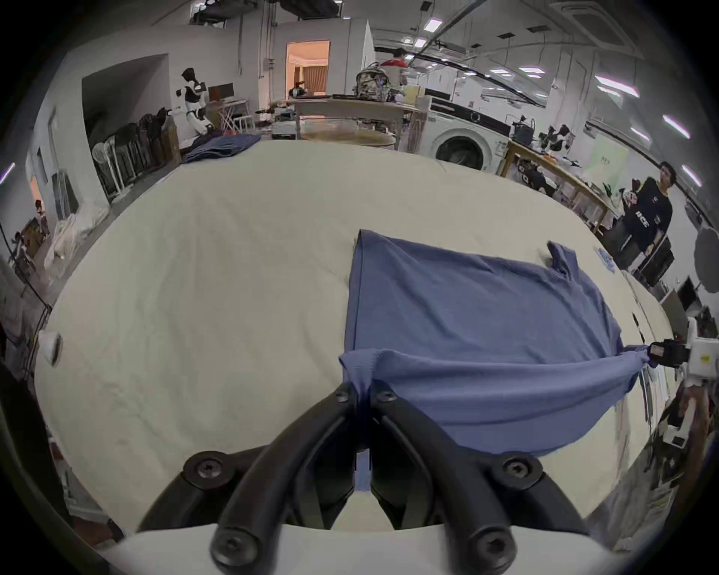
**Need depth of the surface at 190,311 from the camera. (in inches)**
Roughly 8.5 inches.

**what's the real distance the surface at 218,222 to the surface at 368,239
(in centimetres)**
My estimate is 27.9 centimetres.

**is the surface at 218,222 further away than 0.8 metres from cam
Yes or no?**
no

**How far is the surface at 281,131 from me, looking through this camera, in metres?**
2.742 metres, roughly.

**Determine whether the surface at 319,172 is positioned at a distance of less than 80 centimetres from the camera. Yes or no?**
yes

